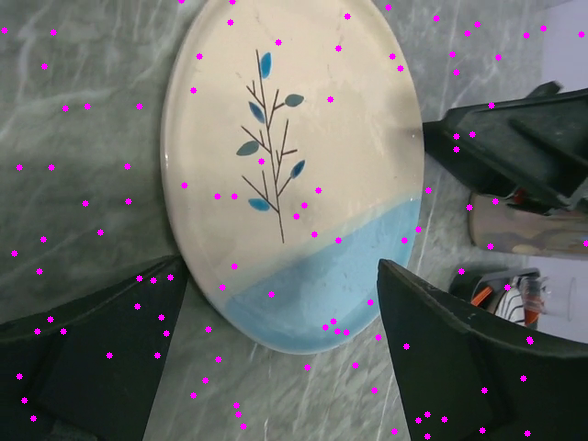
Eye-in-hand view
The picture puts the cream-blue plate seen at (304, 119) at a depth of 0.190 meters.
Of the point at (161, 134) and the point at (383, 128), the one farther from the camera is the point at (383, 128).
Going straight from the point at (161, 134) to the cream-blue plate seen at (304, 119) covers 0.079 meters.
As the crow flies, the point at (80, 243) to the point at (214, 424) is 0.107 meters.
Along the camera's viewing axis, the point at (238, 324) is 0.165 meters out.
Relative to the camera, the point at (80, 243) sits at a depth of 0.126 meters.
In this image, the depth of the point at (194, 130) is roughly 0.145 meters.
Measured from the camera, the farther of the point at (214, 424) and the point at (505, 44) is the point at (505, 44).
